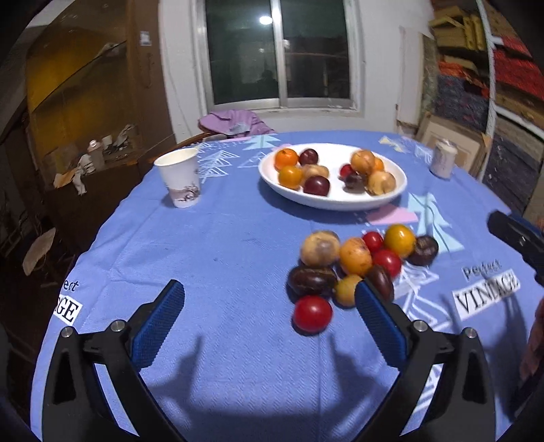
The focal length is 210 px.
The camera is separated from the point at (209, 245) by 25 cm.
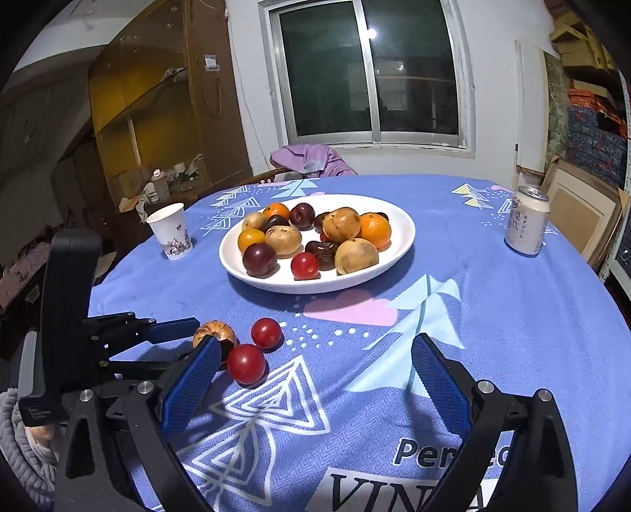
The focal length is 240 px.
The camera is separated from the point at (326, 303) by 25 cm.
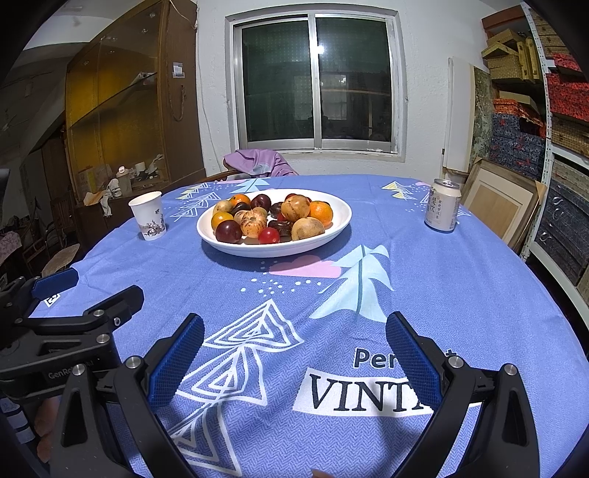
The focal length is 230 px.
The camera is separated from the point at (153, 156) by 135 cm.
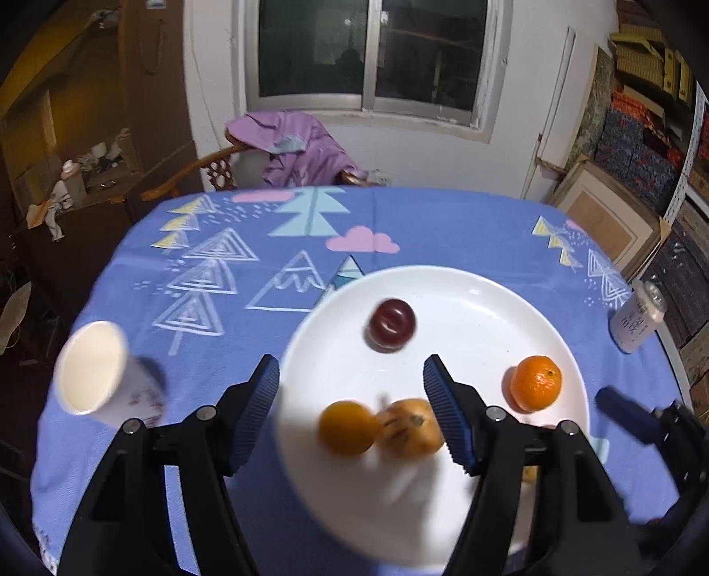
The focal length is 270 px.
The camera is separated from the point at (542, 135) by 94 cm.
